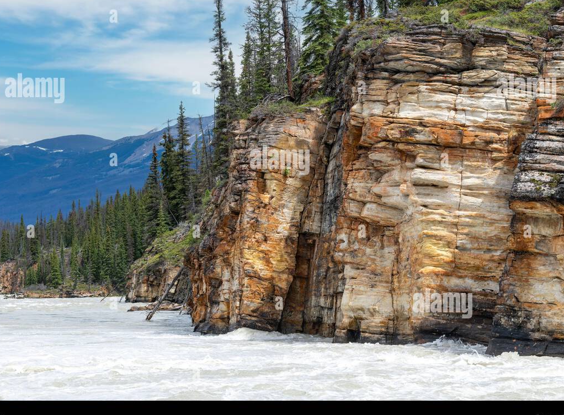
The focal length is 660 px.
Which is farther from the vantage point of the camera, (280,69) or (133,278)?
(133,278)

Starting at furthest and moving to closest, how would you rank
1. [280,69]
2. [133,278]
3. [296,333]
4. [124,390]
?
1. [133,278]
2. [280,69]
3. [296,333]
4. [124,390]

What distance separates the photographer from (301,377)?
61.1ft

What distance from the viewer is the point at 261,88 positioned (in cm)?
5243

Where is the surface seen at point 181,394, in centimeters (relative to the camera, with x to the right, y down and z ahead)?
(-248, 461, 1634)

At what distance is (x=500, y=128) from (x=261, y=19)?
44295 millimetres

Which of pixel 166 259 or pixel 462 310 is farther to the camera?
pixel 166 259

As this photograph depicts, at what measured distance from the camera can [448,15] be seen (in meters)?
29.3

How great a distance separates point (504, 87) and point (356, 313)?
10.4 m

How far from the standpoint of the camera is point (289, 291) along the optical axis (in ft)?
104

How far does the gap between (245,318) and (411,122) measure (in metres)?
12.0

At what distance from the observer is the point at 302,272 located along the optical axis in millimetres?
31419

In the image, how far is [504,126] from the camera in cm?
2396

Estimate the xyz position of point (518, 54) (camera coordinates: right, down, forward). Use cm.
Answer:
(902, -582, 2492)

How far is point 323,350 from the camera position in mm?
24520

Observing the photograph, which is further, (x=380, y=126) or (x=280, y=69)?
(x=280, y=69)

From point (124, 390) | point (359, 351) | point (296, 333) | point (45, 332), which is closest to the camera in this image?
point (124, 390)

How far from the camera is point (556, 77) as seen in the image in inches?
866

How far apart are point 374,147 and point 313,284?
25.5ft

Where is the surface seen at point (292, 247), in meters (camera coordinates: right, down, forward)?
(0.50, 1.86, 30.77)

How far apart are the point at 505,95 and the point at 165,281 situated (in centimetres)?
4552

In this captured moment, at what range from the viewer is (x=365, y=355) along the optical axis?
22499 mm

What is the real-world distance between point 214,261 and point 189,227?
104 feet
